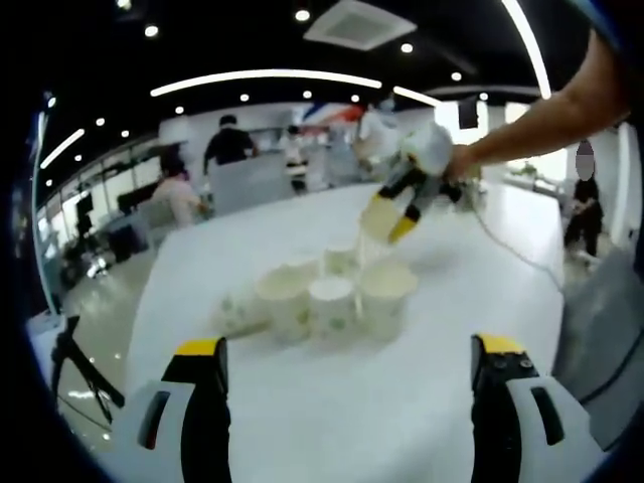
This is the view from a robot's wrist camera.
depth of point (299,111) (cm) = 439.9
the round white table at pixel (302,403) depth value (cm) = 18.6
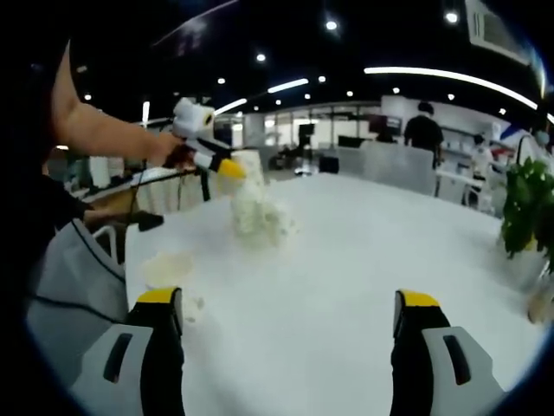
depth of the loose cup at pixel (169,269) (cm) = 18.3
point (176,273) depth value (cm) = 17.8
